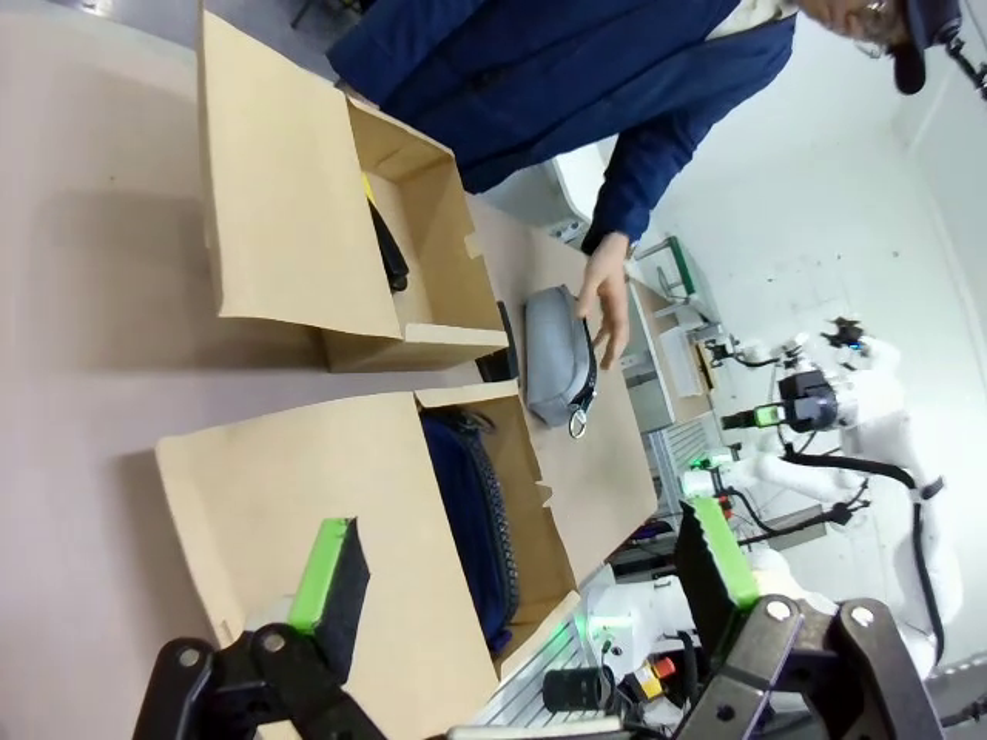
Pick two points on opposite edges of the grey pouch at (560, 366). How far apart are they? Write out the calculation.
Real size ≈ 20.6 cm
Edges: (559, 287), (562, 424)
Apparent size = √((562 - 559)² + (424 - 287)²) = 137 px
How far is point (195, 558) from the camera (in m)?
0.261
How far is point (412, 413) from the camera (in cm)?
41.3
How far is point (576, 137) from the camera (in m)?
0.759
